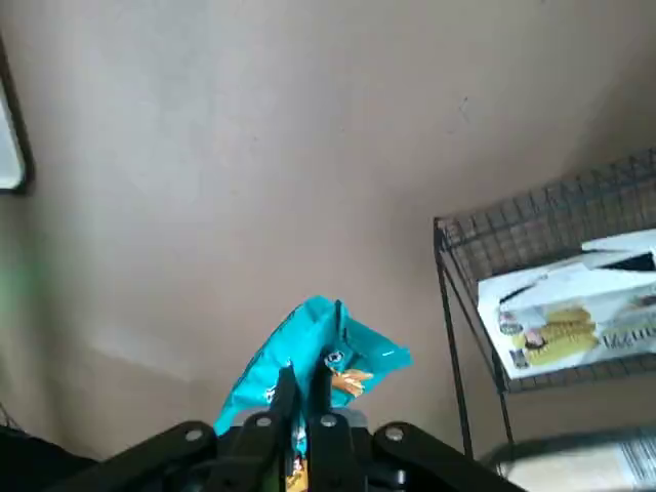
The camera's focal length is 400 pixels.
Between pixel (444,435) and the chips bag at (317,354), the one closer to the camera is the chips bag at (317,354).
The chips bag at (317,354) and pixel (282,391) are 0.022 m apart.
Pixel (419,431) is at a depth of 0.104 m.
From the camera's viewpoint, the farther of pixel (616,141) and pixel (282,391) is pixel (616,141).
Seen from the camera, pixel (532,368) lies at a depth of 0.376 m.
The segment joining pixel (454,54) and pixel (532,368) has a length of 0.292 m.
